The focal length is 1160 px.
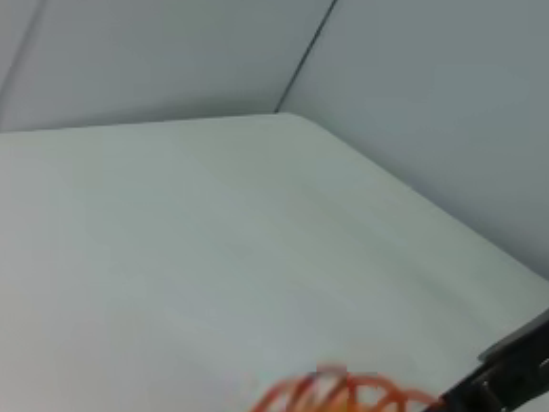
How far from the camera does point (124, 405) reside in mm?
492

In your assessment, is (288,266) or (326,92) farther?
(326,92)

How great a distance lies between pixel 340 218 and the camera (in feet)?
2.687

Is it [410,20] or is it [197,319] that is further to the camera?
[410,20]

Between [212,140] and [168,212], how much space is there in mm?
161

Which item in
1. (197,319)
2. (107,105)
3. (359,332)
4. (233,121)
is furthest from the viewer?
(233,121)

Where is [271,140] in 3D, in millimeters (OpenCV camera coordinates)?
(-2, -52, 904)

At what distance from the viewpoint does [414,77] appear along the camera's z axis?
3.146 feet

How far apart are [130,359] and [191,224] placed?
0.569 ft

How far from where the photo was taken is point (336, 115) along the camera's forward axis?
996 mm

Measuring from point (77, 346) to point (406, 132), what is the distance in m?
0.512

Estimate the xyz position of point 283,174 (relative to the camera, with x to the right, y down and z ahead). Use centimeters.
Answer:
(0.6, -2.3, 84.4)

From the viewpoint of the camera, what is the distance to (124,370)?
0.515 meters

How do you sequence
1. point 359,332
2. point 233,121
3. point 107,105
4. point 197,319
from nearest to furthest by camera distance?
point 197,319, point 359,332, point 107,105, point 233,121

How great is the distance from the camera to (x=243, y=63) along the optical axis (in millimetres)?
893

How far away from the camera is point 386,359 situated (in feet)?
2.142

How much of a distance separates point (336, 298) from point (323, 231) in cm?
9.4

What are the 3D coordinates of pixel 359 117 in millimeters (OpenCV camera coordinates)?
(72, -76, 987)

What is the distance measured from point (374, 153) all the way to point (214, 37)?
0.710ft

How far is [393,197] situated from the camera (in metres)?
0.923

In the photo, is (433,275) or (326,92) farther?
(326,92)

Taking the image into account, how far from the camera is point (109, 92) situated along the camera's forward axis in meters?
0.749

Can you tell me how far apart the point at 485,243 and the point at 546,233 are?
49 millimetres
